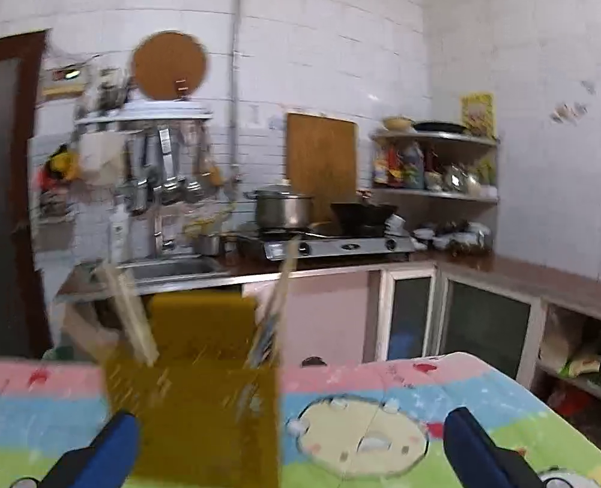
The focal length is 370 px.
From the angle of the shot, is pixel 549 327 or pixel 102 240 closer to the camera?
pixel 549 327

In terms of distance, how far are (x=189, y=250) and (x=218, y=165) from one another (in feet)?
1.38

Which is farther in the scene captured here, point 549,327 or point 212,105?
point 212,105

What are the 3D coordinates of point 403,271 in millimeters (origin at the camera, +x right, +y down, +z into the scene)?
(439, 107, 1534)

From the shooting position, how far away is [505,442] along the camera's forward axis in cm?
30.7

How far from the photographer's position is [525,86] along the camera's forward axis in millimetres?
1657

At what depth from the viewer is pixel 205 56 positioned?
158.3 cm

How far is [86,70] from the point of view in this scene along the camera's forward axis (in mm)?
1325

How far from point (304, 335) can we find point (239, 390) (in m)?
1.16

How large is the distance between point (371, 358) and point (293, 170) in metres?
0.98

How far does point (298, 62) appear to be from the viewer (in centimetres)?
183.4

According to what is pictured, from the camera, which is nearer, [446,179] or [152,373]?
[152,373]

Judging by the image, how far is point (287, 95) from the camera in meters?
1.83

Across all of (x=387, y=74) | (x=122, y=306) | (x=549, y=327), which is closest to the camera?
(x=122, y=306)

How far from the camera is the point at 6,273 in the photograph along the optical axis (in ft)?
4.22

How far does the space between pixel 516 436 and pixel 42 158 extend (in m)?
1.79

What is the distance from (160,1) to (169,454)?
192.7 cm

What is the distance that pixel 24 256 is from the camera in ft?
4.32

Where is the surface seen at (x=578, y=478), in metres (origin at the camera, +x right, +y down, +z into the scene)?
(0.270, 0.206, 0.221)

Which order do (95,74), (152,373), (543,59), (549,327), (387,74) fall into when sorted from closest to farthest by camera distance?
(152,373) → (549,327) → (95,74) → (543,59) → (387,74)

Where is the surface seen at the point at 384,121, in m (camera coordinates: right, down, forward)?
(0.478, -0.714, 2.017)

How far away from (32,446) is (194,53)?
172.3 centimetres

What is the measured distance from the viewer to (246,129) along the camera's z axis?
174.2 centimetres
